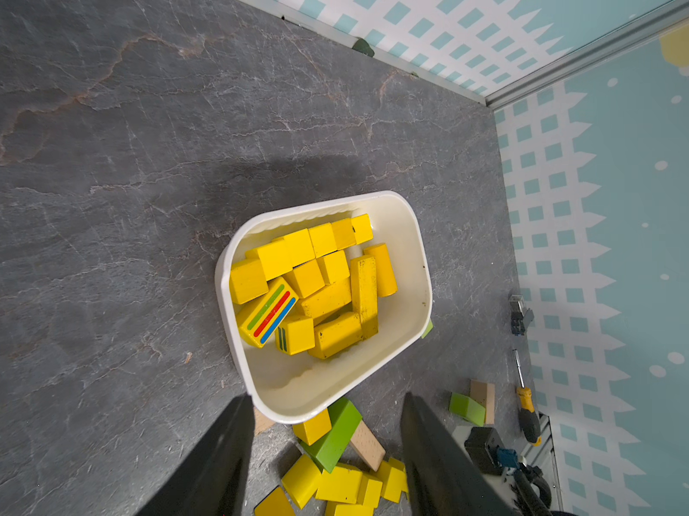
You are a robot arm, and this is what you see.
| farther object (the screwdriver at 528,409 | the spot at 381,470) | The screwdriver at 528,409. |
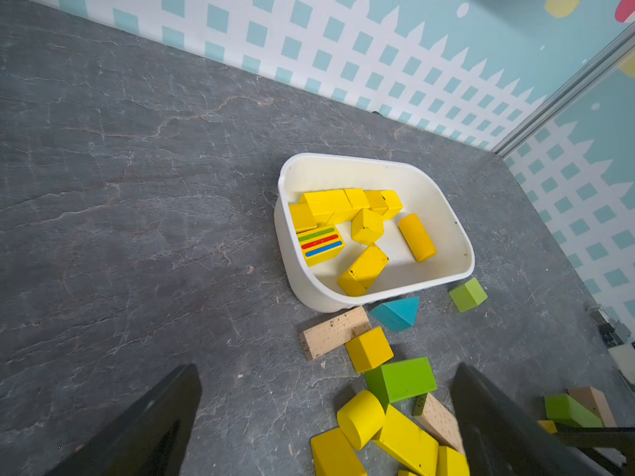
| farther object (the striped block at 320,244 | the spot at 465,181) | The spot at 465,181. |
